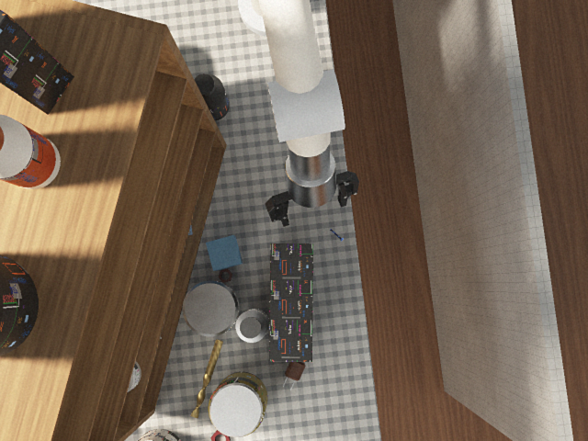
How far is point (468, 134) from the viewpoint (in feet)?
5.47

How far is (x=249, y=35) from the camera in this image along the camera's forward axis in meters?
1.48

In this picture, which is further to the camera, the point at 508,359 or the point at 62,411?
the point at 508,359

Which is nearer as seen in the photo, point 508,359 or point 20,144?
point 20,144

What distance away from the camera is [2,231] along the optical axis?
77.7 centimetres

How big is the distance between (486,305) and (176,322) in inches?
22.96

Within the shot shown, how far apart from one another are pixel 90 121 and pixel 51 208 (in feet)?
0.26

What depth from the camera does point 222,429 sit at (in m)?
1.29

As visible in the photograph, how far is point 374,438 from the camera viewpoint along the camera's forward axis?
1439mm

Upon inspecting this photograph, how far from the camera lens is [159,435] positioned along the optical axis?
4.529ft

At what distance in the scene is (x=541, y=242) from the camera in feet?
4.33

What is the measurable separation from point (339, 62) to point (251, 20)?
38.63 inches

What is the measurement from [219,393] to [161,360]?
0.18 meters

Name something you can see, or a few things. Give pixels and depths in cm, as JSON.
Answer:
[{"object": "can", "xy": [210, 308], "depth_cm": 141.8}, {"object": "block", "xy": [224, 253], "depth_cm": 141.5}]

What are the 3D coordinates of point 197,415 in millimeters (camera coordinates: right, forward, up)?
(-147, 1435, -299)

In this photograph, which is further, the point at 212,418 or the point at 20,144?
the point at 212,418

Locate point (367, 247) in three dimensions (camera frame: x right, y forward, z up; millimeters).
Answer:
(185, 2375, -69)

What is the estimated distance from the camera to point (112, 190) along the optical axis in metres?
0.78
